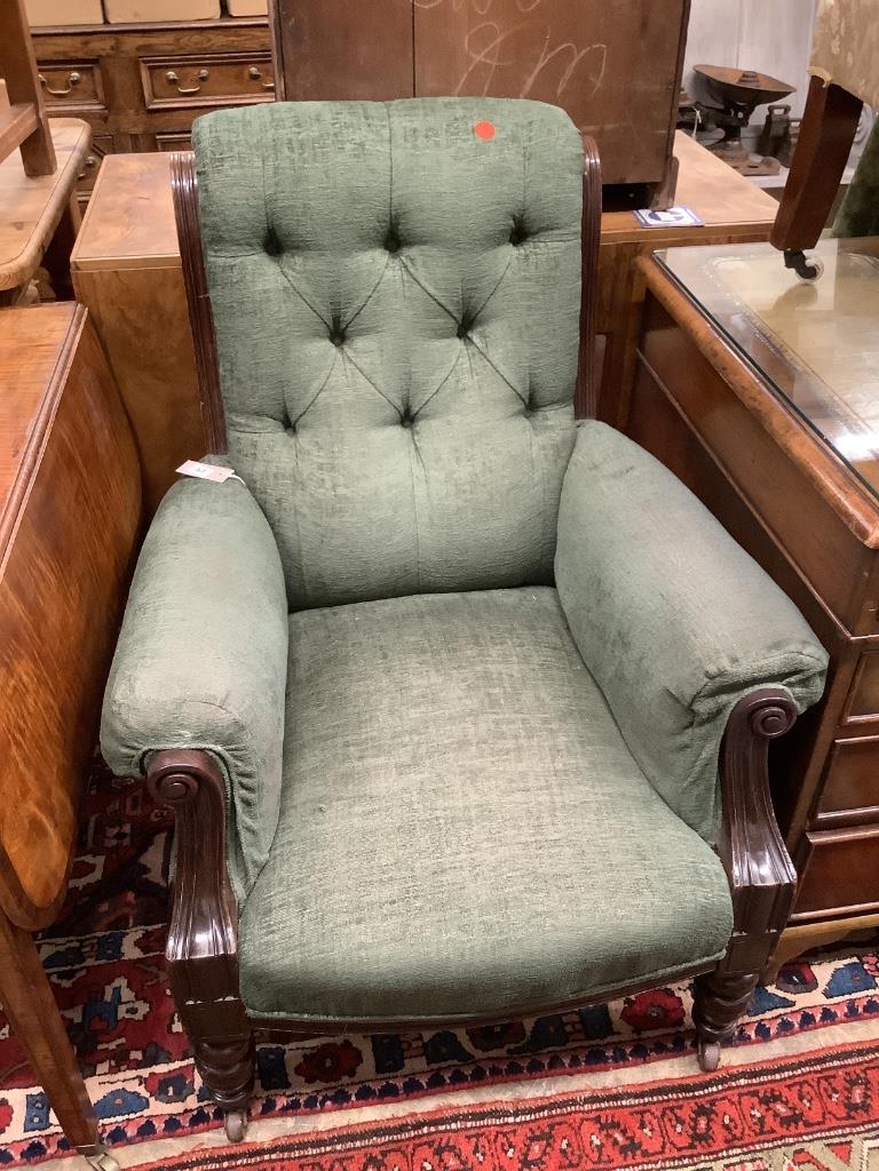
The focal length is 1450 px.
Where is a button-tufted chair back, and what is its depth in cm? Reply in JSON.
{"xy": [397, 334], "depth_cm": 172.8}
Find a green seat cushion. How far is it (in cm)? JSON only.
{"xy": [461, 826], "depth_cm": 150.3}
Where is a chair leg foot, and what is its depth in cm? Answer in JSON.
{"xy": [719, 1011], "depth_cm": 164.3}
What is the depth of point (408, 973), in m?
1.425
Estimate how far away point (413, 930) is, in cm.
143.1
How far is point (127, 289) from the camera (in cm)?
185.9
